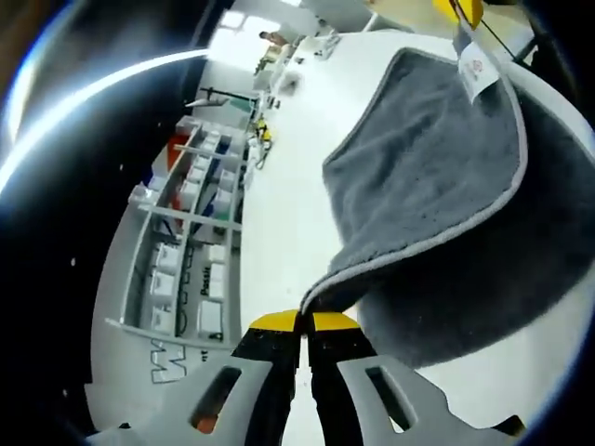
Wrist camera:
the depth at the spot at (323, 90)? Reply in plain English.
Roughly 0.51 meters.
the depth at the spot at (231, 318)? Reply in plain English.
Roughly 2.16 meters.
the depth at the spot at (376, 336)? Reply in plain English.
Roughly 0.20 meters.
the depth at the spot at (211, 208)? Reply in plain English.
Roughly 3.24 meters.
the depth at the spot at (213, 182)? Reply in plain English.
Roughly 3.63 meters.
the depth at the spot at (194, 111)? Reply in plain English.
Roughly 4.31 meters.
